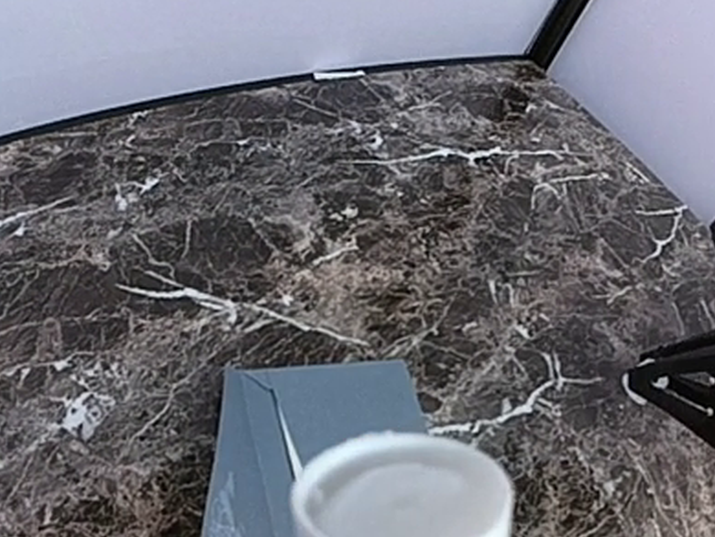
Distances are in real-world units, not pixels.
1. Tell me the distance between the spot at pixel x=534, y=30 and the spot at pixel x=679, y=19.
about 21.2 cm
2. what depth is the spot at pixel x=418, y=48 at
about 73.1 cm
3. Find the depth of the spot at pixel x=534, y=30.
about 84.6 cm
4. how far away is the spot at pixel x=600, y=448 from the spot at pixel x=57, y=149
about 46.9 cm
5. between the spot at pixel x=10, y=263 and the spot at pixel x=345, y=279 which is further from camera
the spot at pixel x=345, y=279
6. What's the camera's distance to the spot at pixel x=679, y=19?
about 71.4 cm
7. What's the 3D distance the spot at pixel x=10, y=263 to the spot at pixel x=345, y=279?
about 23.4 cm
